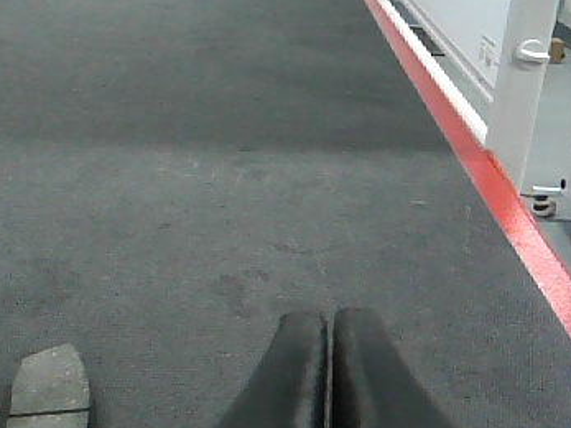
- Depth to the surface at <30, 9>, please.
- Seen from the camera, the surface at <30, 9> lies at a depth of 1.02 m.
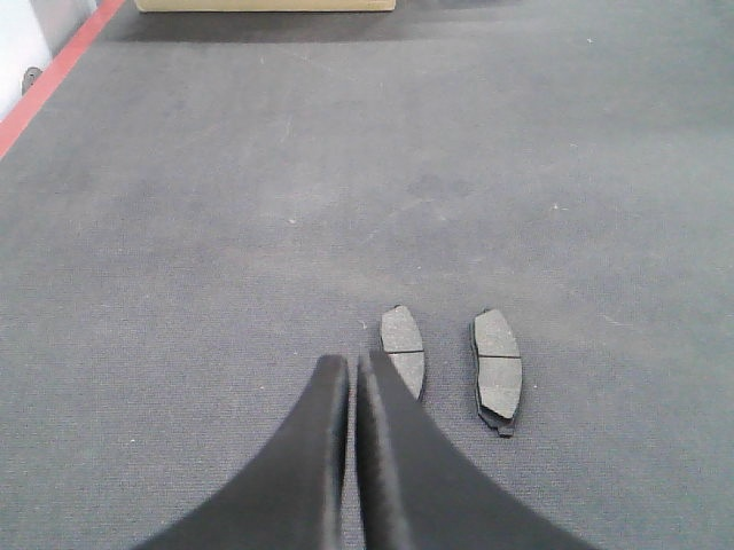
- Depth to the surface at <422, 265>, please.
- Seen from the camera, the surface at <422, 265> lies at a depth of 0.53 m.
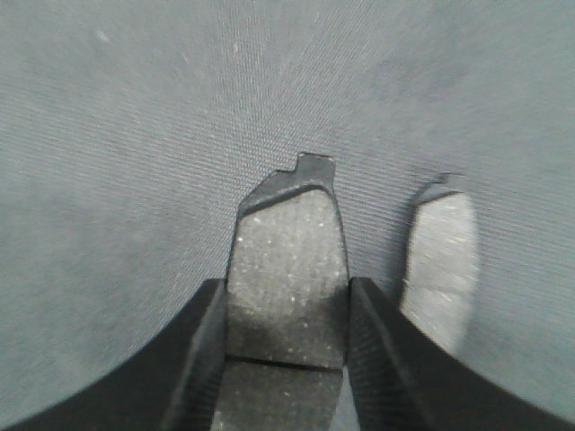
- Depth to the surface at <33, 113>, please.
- Seen from the camera, the surface at <33, 113> lies at a depth of 0.24 m.
